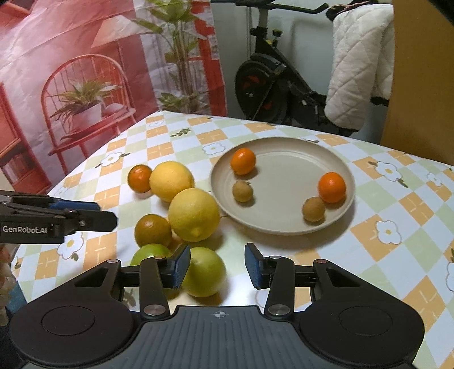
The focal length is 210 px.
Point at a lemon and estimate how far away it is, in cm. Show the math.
Position in the image: (193, 210)
Edges: (175, 196), (212, 233)
Apparent size = √((212 − 175)² + (233 − 196)²) = 52 px
True size ≈ 5.6 cm
Depth = focal length × true size / apparent size = 210 × 5.6 / 52 = 22.6 cm
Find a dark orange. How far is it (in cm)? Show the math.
Position in the image: (241, 163)
Edges: (230, 161), (255, 161)
Apparent size = 255 − 230 = 25 px
True size ≈ 3.5 cm
Depth = focal length × true size / apparent size = 210 × 3.5 / 25 = 29.4 cm
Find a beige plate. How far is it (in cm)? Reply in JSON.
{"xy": [289, 169], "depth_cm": 30.2}
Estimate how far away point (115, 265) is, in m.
0.083
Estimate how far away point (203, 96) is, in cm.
103.5
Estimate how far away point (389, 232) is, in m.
0.197
